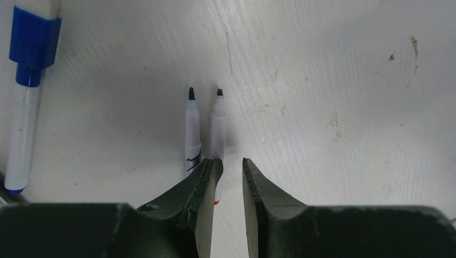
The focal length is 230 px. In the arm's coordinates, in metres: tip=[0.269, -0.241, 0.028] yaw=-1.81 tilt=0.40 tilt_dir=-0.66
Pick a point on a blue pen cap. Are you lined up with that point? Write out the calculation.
Blue pen cap: pixel (35, 31)
Spot straight below the gripper: (226, 150)
Gap right in the image ≈ -0.082 m
Gap up in the image ≈ 0.078 m
Image right, in the arm's axes = (cos(yaw), sin(yaw)) = (cos(-1.81), sin(-1.81)) = (-0.237, -0.972)
Image up, in the arm's axes = (-sin(yaw), cos(yaw)) = (0.972, -0.237)
Move = gap right * image right + gap up * image up = -0.082 * (-0.237, -0.972) + 0.078 * (0.972, -0.237) = (0.095, 0.061) m
Target = tip + move = (0.269, -0.241) + (0.095, 0.061) = (0.364, -0.180) m
Length of the move = sqrt(0.095^2 + 0.061^2) = 0.113 m
Lined up (within 0.02 m)? 0.113 >= 0.02, so no
